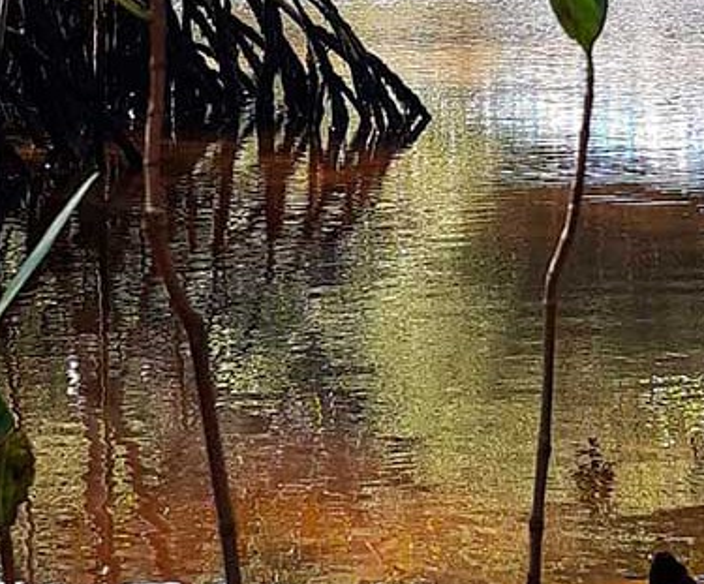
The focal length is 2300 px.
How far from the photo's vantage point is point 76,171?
7263 mm

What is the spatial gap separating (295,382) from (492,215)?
2.32 metres

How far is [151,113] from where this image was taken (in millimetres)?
1330

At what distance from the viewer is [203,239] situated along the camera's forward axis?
635cm

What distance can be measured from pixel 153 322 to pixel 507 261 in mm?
1078

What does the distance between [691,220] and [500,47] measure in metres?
6.98

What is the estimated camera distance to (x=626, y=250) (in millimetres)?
5883

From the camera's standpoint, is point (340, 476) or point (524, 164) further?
point (524, 164)

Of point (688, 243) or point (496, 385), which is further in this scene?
point (688, 243)

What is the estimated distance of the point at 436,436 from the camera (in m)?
3.82

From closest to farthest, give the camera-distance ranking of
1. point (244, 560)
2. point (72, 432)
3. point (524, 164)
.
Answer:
1. point (244, 560)
2. point (72, 432)
3. point (524, 164)

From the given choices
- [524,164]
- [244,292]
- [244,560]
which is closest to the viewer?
[244,560]

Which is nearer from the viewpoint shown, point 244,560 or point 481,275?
point 244,560

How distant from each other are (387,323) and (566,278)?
2.48ft

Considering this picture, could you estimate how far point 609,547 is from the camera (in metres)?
3.15

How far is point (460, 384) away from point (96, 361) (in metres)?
0.75

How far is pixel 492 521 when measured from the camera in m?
3.30

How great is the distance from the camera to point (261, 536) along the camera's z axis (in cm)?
326

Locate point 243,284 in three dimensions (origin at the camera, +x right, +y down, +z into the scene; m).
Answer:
(-0.26, -0.02, 5.53)

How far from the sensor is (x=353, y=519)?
3342mm

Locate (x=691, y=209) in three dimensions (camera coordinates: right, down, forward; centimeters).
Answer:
(97, -24, 664)

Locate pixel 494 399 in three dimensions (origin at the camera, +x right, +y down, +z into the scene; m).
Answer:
(0.25, 0.19, 4.10)

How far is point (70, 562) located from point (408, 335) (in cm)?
178
